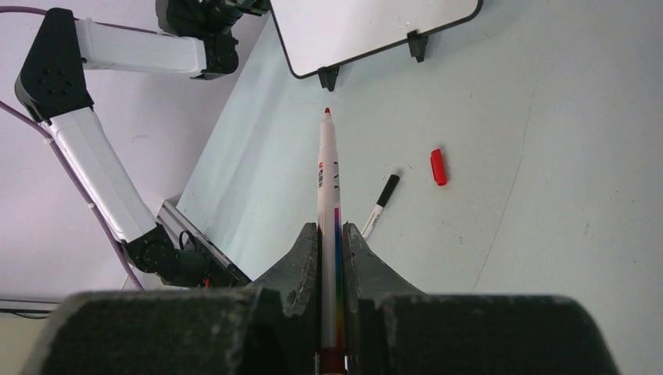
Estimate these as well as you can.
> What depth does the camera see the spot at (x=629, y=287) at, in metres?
~0.248 metres
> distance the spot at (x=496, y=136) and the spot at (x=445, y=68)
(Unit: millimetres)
~122 millimetres
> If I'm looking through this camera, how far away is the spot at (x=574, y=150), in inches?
~11.8 inches
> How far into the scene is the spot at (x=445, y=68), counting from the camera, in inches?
~16.5 inches
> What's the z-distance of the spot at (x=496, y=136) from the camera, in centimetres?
~35.1 centimetres
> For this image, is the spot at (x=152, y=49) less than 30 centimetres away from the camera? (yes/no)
no
